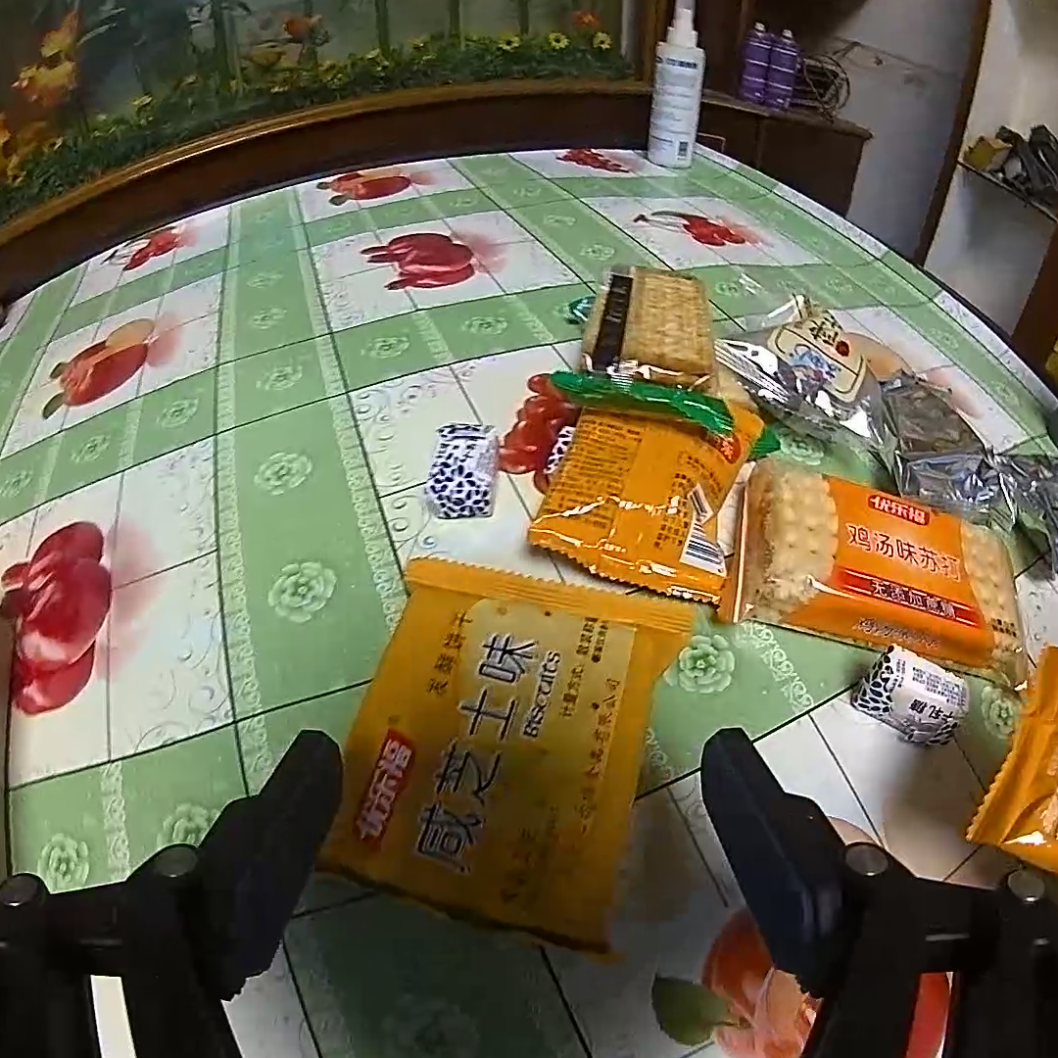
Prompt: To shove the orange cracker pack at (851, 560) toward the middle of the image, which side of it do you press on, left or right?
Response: right

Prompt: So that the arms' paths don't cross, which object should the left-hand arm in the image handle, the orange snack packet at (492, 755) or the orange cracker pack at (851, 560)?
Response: the orange snack packet

